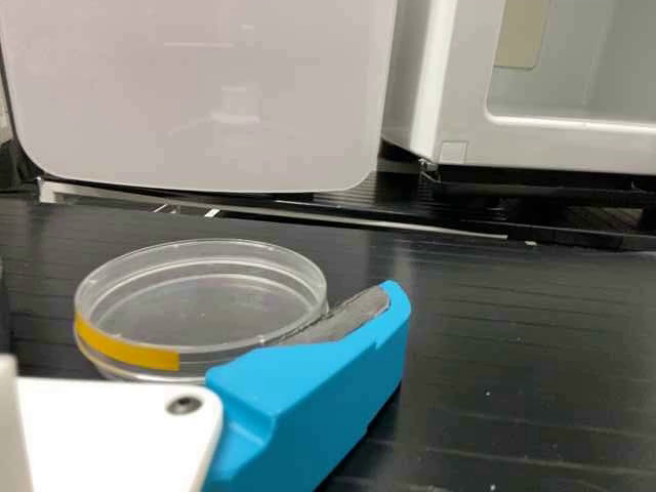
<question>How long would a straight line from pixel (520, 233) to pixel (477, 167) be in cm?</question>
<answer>6.3</answer>
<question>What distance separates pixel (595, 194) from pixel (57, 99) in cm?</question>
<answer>41.4</answer>
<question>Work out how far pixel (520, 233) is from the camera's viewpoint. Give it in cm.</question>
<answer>36.3</answer>
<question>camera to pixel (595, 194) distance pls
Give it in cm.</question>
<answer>36.2</answer>
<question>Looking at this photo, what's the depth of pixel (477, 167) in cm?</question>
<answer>35.2</answer>
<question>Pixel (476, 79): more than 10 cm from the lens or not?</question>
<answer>Yes.</answer>
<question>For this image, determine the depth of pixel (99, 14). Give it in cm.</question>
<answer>32.1</answer>
